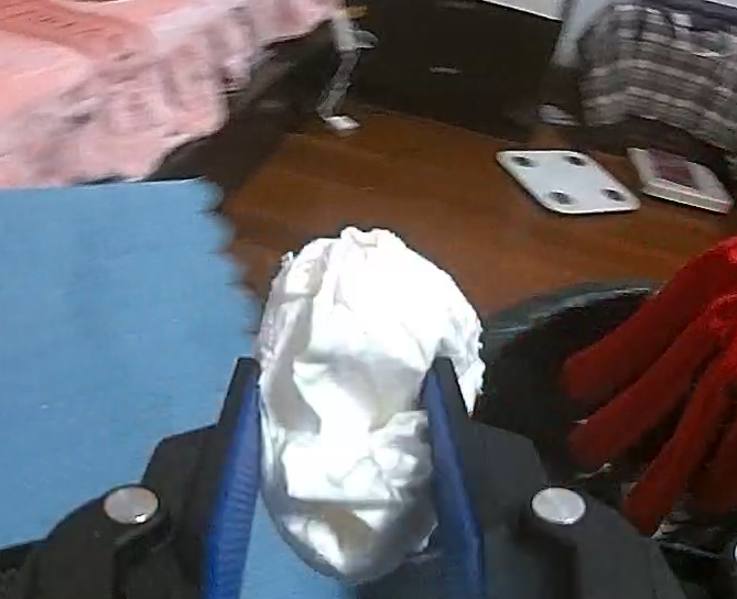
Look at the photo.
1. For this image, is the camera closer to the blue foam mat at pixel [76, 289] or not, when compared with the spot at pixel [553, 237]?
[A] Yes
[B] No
[A] Yes
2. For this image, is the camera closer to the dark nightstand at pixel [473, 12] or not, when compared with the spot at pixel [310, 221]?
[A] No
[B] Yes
[A] No
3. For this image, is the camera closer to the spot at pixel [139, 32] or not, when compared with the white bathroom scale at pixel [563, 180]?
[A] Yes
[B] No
[A] Yes
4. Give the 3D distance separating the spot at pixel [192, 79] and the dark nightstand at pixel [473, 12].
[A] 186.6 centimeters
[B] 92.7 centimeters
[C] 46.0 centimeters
[B] 92.7 centimeters
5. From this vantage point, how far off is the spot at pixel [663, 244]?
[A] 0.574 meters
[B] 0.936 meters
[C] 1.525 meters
[C] 1.525 meters
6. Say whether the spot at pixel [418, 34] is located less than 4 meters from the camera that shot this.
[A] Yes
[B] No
[A] Yes
